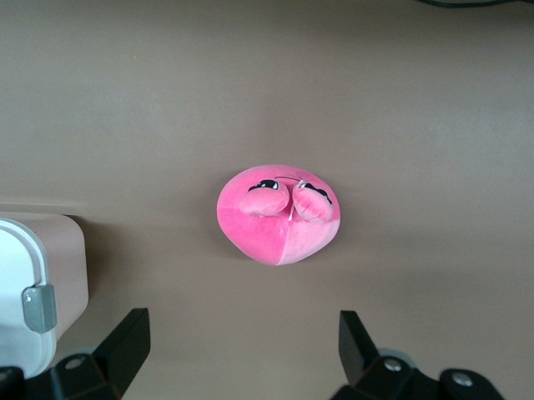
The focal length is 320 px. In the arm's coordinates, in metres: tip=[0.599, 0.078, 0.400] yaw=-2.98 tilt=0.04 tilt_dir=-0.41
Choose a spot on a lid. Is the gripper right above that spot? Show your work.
Lid: pixel (28, 320)
Where the gripper would land: (265, 229)
Error right in the picture ~ -0.320 m
Error up in the picture ~ -0.121 m
Picture right, in the arm's axes = (cos(yaw), sin(yaw)) = (cos(-2.98), sin(-2.98)) = (-0.987, -0.161)
Picture up, in the arm's axes = (-sin(yaw), cos(yaw)) = (0.161, -0.987)
Move = error right * picture right + error up * picture up = -0.320 * (-0.987, -0.161) + (-0.121) * (0.161, -0.987) = (0.296, 0.171) m
New position = tip + move = (0.599, 0.078) + (0.296, 0.171) = (0.895, 0.249) m
Distance to move = sqrt(0.296**2 + 0.171**2) = 0.342 m
Lined up (within 0.02 m)? 0.342 >= 0.02, so no
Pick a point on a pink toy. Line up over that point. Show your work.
Pink toy: pixel (277, 212)
Where the gripper would land: (265, 229)
Error right in the picture ~ 0.016 m
Error up in the picture ~ 0.027 m
Picture right, in the arm's axes = (cos(yaw), sin(yaw)) = (cos(-2.98), sin(-2.98)) = (-0.987, -0.161)
Picture up, in the arm's axes = (-sin(yaw), cos(yaw)) = (0.161, -0.987)
Move = error right * picture right + error up * picture up = 0.016 * (-0.987, -0.161) + 0.027 * (0.161, -0.987) = (-0.011, -0.029) m
New position = tip + move = (0.599, 0.078) + (-0.011, -0.029) = (0.588, 0.049) m
Distance to move = sqrt((-0.011)**2 + (-0.029)**2) = 0.031 m
Lined up already (within 0.02 m)? 0.031 >= 0.02, so no
